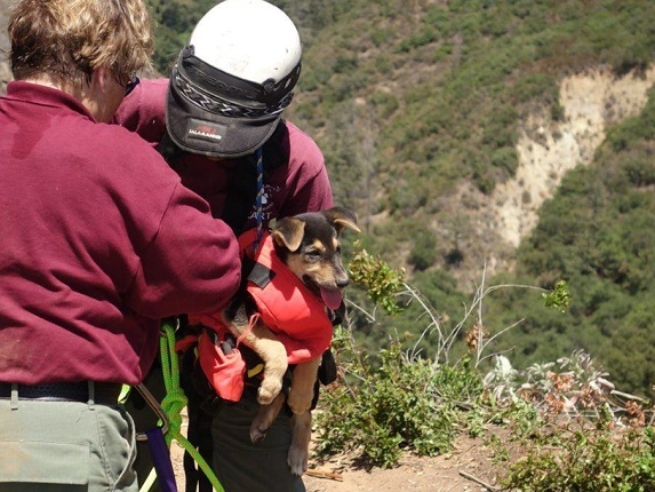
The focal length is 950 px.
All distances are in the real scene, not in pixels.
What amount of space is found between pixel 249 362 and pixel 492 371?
2.98 m

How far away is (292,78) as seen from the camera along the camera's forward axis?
2.98 metres

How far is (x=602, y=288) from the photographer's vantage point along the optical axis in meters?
36.2

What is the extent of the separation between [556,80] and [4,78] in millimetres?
26242

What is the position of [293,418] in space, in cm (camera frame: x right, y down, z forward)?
(-12, 61, 338)

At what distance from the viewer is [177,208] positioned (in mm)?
2198

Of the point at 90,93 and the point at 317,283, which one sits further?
the point at 317,283

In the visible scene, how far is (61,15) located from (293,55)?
0.92 meters

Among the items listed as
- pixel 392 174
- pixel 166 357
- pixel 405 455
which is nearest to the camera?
pixel 166 357

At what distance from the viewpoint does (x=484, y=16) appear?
53195 mm

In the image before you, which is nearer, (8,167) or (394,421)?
(8,167)

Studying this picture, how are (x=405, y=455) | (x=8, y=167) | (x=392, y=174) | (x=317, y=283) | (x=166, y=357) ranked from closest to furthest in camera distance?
1. (x=8, y=167)
2. (x=166, y=357)
3. (x=317, y=283)
4. (x=405, y=455)
5. (x=392, y=174)

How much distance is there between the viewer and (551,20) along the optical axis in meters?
51.8

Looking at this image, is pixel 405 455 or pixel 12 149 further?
pixel 405 455

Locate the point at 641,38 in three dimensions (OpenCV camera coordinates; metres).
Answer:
(15.44, -10.20, 47.15)

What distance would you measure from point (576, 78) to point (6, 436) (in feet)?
157

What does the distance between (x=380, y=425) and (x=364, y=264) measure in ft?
2.80

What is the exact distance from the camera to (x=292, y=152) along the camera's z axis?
3071 mm

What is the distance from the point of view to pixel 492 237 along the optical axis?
4185cm

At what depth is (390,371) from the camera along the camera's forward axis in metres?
5.12

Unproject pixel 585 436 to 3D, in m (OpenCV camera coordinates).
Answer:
(1.16, 0.85, 4.30)

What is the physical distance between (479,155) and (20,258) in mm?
42668

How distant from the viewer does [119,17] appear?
89.0 inches
